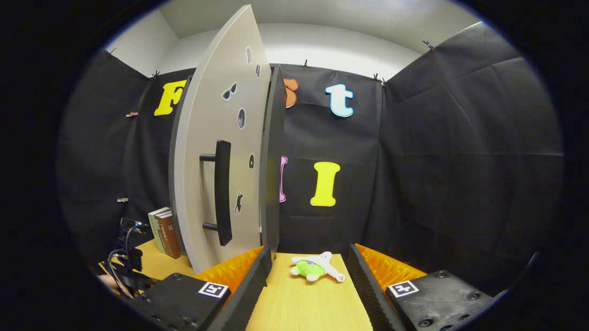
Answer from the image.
**Question:** Which is closest to the camera between the cabinet door at (218, 144) and the spot at pixel (166, 156)? Reply in plain English.
**Answer:** The cabinet door at (218, 144) and the spot at pixel (166, 156) differ in depth, and the closer of them is the cabinet door at (218, 144).

**Question:** Which one is deeper in the image, the small plush toy at (315, 268) or the dark vertical bar handle at (223, 192)? Reply in plain English.
**Answer:** Of the dark vertical bar handle at (223, 192) and the small plush toy at (315, 268), the one farther from the camera is the small plush toy.

**Question:** Checking: how far is the spot at pixel (431, 158) from my camera right now in inches? Reply in plain English.
**Answer:** The distance between the lens and the spot at pixel (431, 158) is 24.6 in.

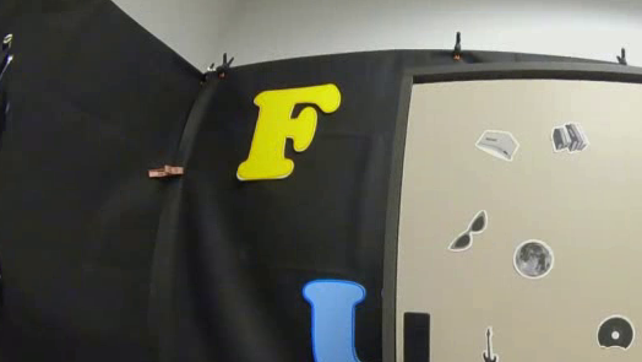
**Question:** Which one is deeper in the image, the spot at pixel (226, 71) or the spot at pixel (609, 244)? Reply in plain English.
**Answer:** Of the spot at pixel (609, 244) and the spot at pixel (226, 71), the one farther from the camera is the spot at pixel (226, 71).

**Question:** Checking: how far is the spot at pixel (593, 27) from my camera right now in inches? Reply in plain English.
**Answer:** The distance between the lens and the spot at pixel (593, 27) is 41.8 in.

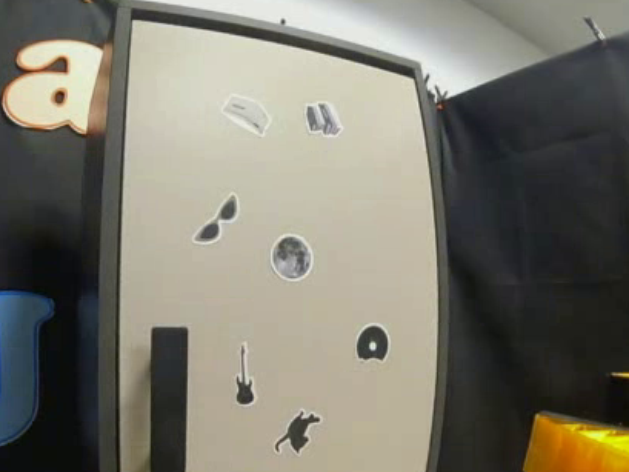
**Question:** Which one is deeper in the image, the tall beige cabinet at (272, 354) or the spot at pixel (442, 271)? Reply in plain English.
**Answer:** Of the spot at pixel (442, 271) and the tall beige cabinet at (272, 354), the one farther from the camera is the spot at pixel (442, 271).

**Question:** Checking: how far is the spot at pixel (546, 243) from my camera right now in inches? Reply in plain English.
**Answer:** The distance between the lens and the spot at pixel (546, 243) is 48.8 in.

